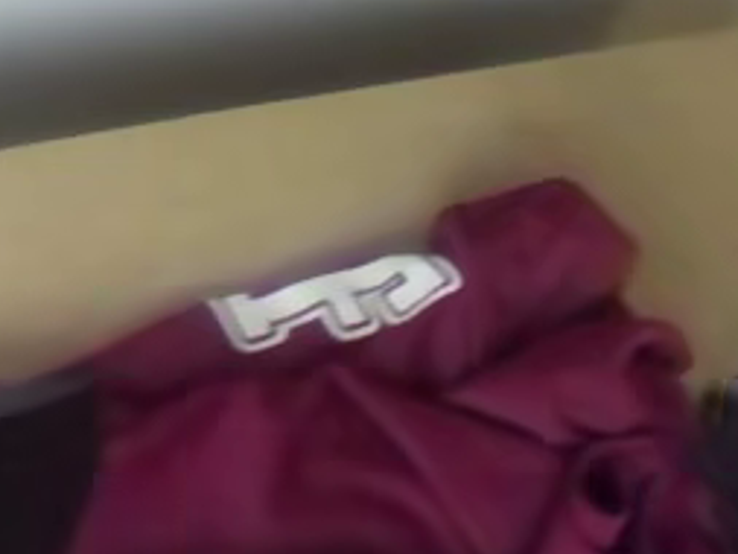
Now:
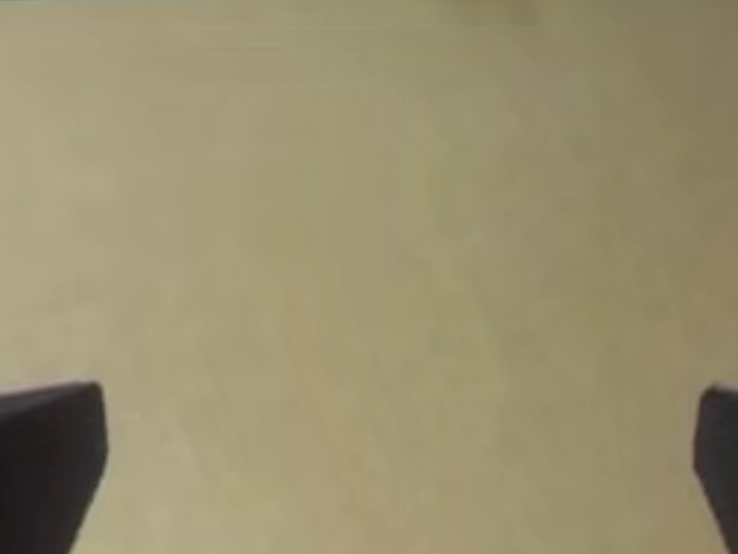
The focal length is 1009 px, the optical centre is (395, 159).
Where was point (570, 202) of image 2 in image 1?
out of view
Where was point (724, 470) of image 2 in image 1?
on the gripper
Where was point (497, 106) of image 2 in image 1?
out of view
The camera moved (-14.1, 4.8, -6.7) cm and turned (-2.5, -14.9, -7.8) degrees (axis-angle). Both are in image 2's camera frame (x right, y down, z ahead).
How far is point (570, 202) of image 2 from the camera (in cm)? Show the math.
Same point in image 1: out of view, so can't triangulate
Estimated depth ~ 40.1 cm
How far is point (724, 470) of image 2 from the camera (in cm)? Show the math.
Same point in image 1: it moves with the camera, so can't triangulate
Estimated depth ~ 10.2 cm
